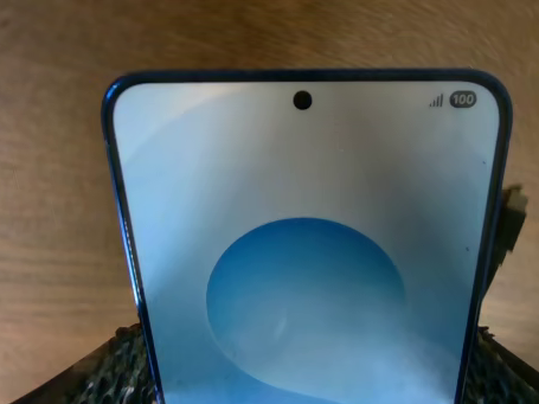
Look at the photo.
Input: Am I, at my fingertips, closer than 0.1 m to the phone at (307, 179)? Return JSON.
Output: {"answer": true}
